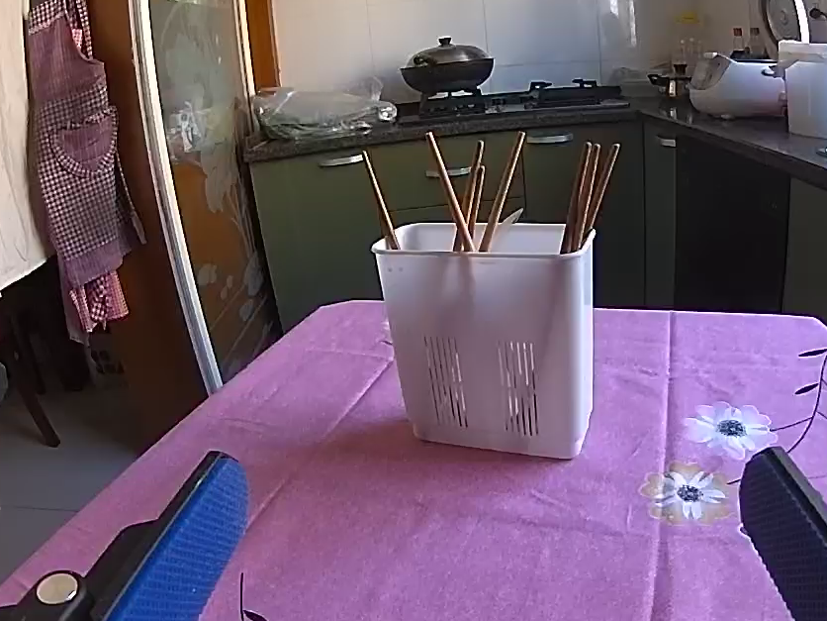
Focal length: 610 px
If you tore the picture into two strips with a vertical tear separating the apron seen at x=87, y=214 from the rice cooker seen at x=736, y=84, which strip would the rice cooker seen at x=736, y=84 be on, the right or left strip? Return JSON. Answer: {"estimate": "right"}
Counting sideways only, which of the rice cooker seen at x=736, y=84 or the apron seen at x=87, y=214 sits farther from the left side of the frame? Return JSON. Answer: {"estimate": "the rice cooker"}
Trimming the image from the top edge downward, which of the apron seen at x=87, y=214 or the rice cooker seen at x=736, y=84 stays visible longer? Return JSON. Answer: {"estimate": "the apron"}
